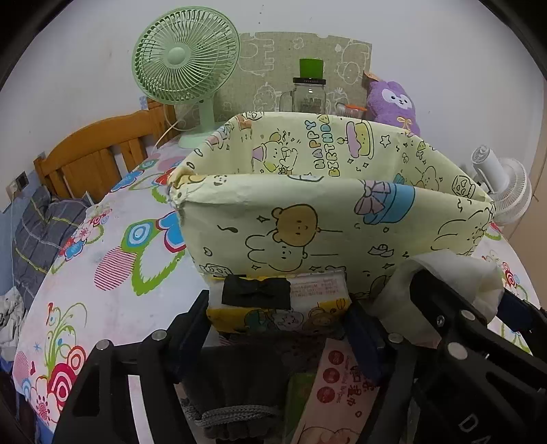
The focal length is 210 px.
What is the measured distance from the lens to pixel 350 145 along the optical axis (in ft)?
0.66

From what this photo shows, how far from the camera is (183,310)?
144 mm

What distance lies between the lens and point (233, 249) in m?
0.10

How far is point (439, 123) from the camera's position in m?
0.46

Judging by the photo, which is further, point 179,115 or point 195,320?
point 179,115

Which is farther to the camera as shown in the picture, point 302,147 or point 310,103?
point 310,103

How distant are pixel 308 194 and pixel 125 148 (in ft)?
2.46

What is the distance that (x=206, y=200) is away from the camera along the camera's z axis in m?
0.08

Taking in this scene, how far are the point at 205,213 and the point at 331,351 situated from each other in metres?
0.09

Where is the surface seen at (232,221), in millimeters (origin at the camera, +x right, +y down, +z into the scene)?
(-19, -7, 90)

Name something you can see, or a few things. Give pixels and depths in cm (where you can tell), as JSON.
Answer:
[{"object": "wooden headboard", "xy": [95, 146]}, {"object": "yellow cartoon-printed fabric box", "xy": [307, 232], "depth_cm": 9.3}, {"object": "green fan", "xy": [186, 57]}, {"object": "yellow cartoon tissue pack", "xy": [273, 314], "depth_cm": 9.7}, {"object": "pink printed pack", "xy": [335, 386], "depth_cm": 8.0}, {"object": "glass jar", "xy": [307, 95]}]

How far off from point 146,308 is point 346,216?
6.35 inches

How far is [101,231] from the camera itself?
0.21m

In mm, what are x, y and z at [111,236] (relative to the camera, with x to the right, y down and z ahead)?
(-205, -2, 204)

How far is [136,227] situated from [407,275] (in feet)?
0.88

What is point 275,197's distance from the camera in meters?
0.08

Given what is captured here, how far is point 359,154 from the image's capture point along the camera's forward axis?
20.6 cm

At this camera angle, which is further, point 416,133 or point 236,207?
point 416,133
